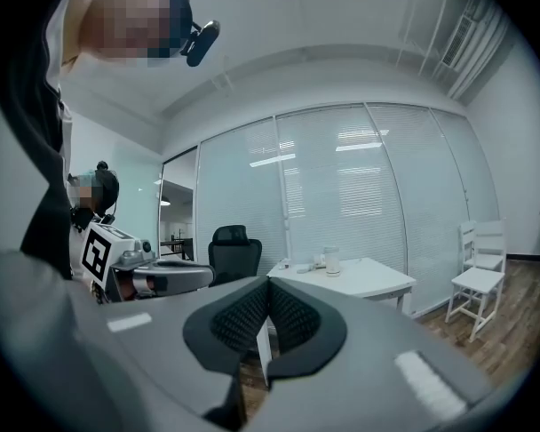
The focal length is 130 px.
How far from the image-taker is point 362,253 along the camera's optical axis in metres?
1.010

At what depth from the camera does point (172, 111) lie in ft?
5.899

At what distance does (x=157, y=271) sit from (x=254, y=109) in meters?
1.928

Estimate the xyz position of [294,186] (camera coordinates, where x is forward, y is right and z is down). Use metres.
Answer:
(1.237, 0.230, -0.280)

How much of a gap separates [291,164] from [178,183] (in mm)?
1856

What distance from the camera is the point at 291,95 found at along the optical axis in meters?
1.322

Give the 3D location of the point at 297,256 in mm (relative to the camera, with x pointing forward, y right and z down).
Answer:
(1169, 242, 364)

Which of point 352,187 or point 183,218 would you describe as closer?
point 352,187

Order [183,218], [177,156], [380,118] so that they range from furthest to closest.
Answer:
1. [183,218]
2. [177,156]
3. [380,118]

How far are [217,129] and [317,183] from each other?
4.859ft

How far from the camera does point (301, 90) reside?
129.3 cm

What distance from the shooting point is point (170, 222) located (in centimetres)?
203.1

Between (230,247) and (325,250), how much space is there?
30.18 inches

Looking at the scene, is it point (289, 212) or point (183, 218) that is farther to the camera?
point (183, 218)

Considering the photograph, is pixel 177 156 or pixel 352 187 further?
pixel 177 156

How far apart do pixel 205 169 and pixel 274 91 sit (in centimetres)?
137.8

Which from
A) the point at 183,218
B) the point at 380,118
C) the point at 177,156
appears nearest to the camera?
the point at 380,118

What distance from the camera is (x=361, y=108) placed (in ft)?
3.592

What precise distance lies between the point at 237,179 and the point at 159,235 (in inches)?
62.01

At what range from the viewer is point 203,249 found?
4.715ft

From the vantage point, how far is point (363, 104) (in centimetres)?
107.2

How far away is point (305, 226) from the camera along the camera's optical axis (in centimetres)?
117.8

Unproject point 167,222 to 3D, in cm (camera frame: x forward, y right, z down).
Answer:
(199.4, -175.7, 11.9)
